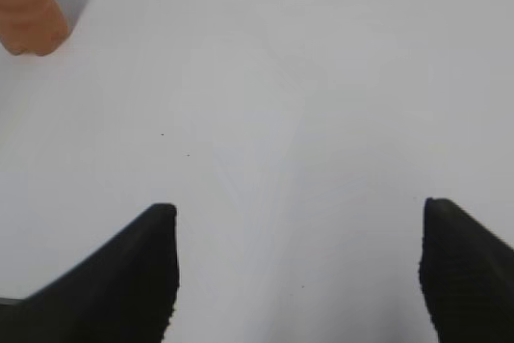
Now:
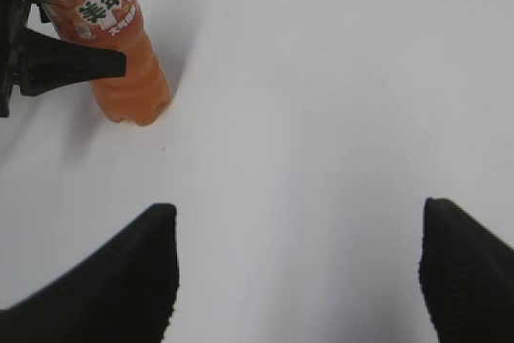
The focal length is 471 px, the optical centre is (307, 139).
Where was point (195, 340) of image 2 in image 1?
[180, 327]
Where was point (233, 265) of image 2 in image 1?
[224, 247]
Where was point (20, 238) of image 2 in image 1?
out of view
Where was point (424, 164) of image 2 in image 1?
[430, 144]
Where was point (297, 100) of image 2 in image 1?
[295, 82]
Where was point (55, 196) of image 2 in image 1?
[32, 175]
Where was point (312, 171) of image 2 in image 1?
[310, 151]
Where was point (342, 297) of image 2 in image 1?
[343, 280]
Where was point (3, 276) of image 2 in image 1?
out of view
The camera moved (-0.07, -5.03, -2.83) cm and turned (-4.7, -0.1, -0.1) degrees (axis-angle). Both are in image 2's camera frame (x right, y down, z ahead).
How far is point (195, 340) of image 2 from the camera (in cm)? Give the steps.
Match in image 1: (180, 327)
Lens distortion: small
With the camera's turn undone = (180, 327) rotated by (4.7, 0.1, 0.1) degrees = (184, 283)
Shift in y = 283 - 340 = -57 px
Pixels from centre = 283 - 139 = 144 px
Depth = (focal length * move down - pixels from centre * move ahead) / shift = (471 * (-5.03) - 144 * (-2.83)) / (-57) = (-2369.13 - (-407.52)) / (-57) = -1961.61 / (-57) = 34.4 cm
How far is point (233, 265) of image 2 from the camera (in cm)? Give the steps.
Match in image 1: (224, 247)
Lens distortion: small
With the camera's turn undone = (224, 247) rotated by (4.7, 0.1, 0.1) degrees = (226, 207)
Shift in y = 207 - 265 = -58 px
Pixels from centre = 207 - 139 = 68 px
Depth = (focal length * move down - pixels from centre * move ahead) / shift = (471 * (-5.03) - 68 * (-2.83)) / (-58) = (-2369.13 - (-192.44)) / (-58) = -2176.69 / (-58) = 37.5 cm
